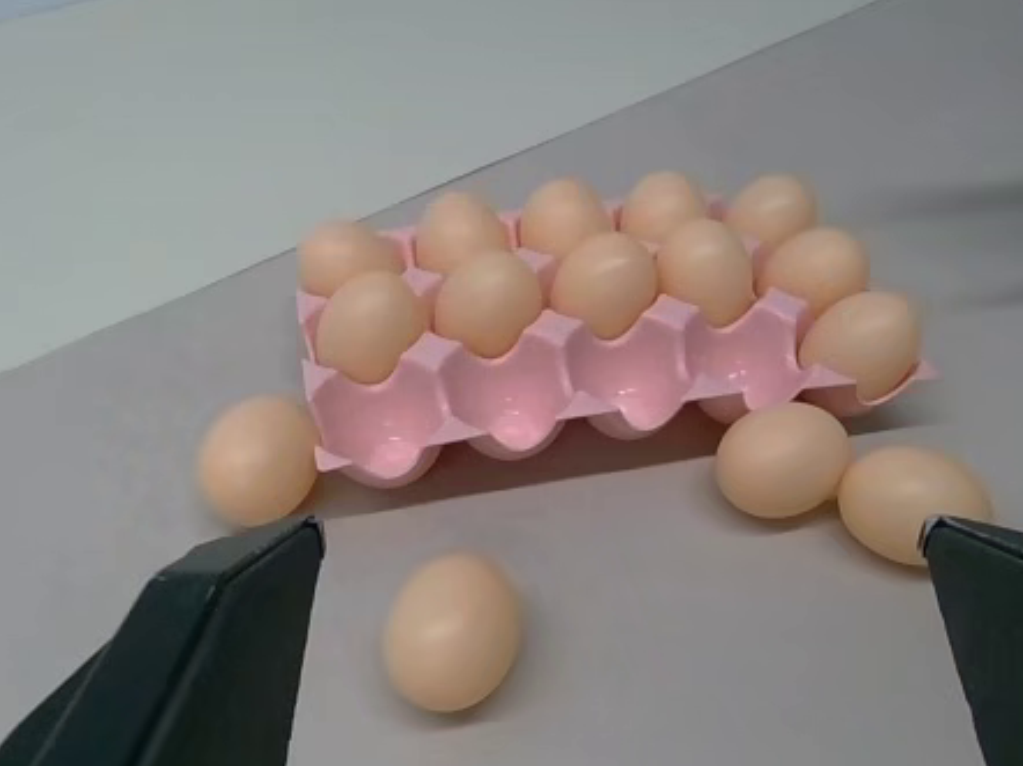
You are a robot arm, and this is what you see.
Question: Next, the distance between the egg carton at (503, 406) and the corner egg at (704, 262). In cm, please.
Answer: My estimate is 9.6 centimeters.

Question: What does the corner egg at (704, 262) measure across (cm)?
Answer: The corner egg at (704, 262): about 4.1 centimeters.

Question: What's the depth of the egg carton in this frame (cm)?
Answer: About 33.0 centimeters.

